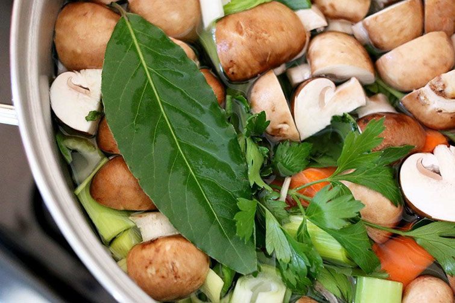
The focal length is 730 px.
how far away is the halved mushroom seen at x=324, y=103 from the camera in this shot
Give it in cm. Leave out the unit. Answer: 29.6
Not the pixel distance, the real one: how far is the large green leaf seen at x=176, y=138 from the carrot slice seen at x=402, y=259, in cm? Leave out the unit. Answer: 10.1
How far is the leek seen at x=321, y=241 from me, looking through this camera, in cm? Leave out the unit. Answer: 28.1
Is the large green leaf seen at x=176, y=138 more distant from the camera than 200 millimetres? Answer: yes
